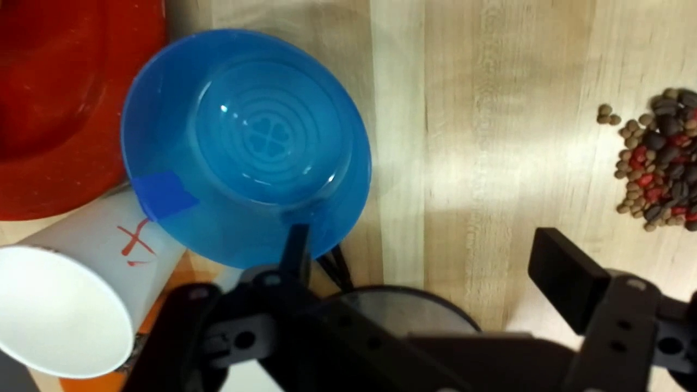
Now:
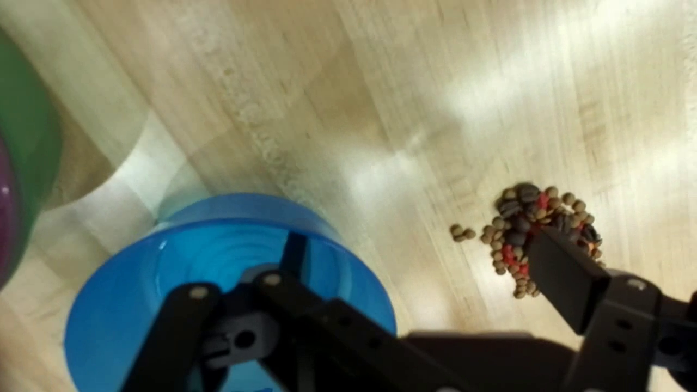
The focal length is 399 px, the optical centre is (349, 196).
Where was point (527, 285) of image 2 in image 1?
[636, 201]
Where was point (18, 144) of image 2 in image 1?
out of view
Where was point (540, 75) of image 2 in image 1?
out of view
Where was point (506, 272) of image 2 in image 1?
[624, 178]
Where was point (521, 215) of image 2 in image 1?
[673, 117]
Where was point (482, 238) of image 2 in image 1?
[622, 131]
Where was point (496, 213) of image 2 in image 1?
[648, 110]
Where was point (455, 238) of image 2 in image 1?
[599, 118]
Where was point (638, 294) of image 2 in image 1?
on the gripper
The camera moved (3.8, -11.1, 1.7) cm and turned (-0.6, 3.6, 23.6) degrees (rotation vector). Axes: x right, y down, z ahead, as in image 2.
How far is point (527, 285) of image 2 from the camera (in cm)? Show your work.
In image 1: (636, 201)
Lens distortion: small
Without the rotation = (636, 201) rotated by (0.6, -3.6, -23.6) degrees = (579, 91)
Disparity in y = 91 - 285 = -194 px
Pixels from centre = 91 - 196 = -105 px
Depth = (focal length * move down - pixels from centre * move ahead) / disparity = (399 * (-11.1) - (-105) * 1.7) / (-194) = (-4428.9 - (-178.5)) / (-194) = -4250.4 / (-194) = 21.9 cm
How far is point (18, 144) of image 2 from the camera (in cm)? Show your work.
In image 1: out of view, so can't triangulate
Depth ~ 11.3 cm
